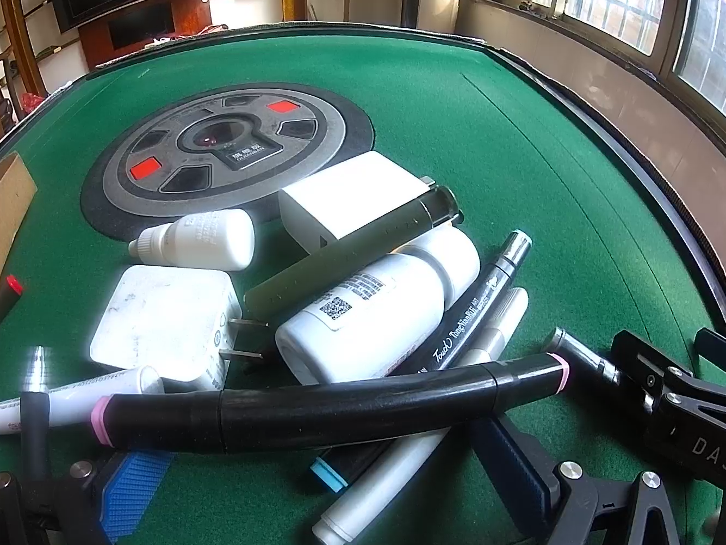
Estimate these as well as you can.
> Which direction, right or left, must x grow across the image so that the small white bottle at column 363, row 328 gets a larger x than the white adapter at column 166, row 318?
Right
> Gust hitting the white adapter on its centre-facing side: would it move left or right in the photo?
Left
